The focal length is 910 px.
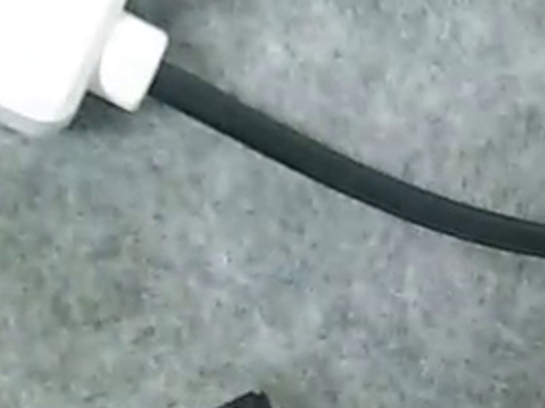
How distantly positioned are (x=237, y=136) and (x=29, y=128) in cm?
3.0

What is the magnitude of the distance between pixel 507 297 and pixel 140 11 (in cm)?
7.1

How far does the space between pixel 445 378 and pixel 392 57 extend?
5.1cm

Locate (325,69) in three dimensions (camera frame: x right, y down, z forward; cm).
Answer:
(0.8, -2.0, 14.1)

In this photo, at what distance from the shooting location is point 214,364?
134mm

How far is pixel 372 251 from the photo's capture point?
139 millimetres

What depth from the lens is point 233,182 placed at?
0.450 feet

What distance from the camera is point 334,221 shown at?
0.455ft

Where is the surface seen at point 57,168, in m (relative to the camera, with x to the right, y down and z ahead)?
(-0.031, -0.005, 0.134)

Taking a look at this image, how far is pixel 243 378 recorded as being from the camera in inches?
5.27

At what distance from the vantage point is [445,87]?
14.3 cm

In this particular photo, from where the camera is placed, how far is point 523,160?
14.4 cm

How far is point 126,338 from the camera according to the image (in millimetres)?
133

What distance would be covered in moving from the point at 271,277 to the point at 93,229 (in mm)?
27

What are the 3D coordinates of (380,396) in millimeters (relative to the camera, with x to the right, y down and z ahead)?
(16, 29, 136)

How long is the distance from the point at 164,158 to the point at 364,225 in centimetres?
3.2

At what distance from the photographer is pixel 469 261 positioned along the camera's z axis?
14.0 cm

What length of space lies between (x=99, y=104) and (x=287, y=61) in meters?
0.029
